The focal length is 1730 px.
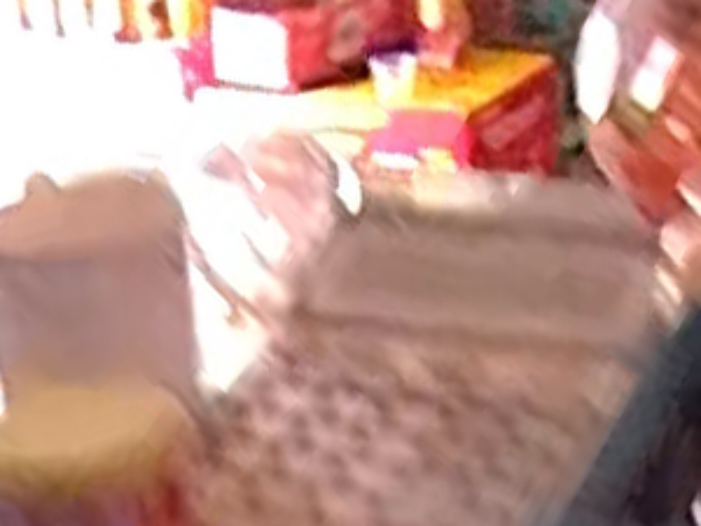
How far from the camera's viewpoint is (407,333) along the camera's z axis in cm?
66.5

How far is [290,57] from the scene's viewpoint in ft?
7.74

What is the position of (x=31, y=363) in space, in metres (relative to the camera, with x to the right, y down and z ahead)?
(-0.108, 0.034, 0.585)

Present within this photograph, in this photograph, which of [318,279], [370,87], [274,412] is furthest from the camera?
[370,87]

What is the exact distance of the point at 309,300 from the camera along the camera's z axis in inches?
27.44

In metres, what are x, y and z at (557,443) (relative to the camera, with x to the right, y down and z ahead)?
(0.070, 0.061, 0.586)

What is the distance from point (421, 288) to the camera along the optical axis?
68.6 centimetres

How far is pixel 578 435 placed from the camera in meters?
0.59

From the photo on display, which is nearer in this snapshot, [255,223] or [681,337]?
[681,337]

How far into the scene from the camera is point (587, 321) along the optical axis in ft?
2.07

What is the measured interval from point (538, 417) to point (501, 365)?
3.5 cm

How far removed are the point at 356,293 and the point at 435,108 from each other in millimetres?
1578

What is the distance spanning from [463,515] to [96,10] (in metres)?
2.05

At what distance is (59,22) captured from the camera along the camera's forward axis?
255.8cm

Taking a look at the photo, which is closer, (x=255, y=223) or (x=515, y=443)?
(x=515, y=443)

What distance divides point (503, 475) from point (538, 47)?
186.8 centimetres

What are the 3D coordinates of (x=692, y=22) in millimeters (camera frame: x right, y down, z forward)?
(168, -118, 843)

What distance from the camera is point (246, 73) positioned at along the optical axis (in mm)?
2372

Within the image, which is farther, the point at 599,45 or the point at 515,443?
the point at 599,45

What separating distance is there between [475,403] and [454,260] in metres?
0.09

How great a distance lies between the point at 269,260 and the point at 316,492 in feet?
0.56

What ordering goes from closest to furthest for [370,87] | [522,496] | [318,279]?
[522,496] < [318,279] < [370,87]

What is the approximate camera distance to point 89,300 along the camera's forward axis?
1.959ft
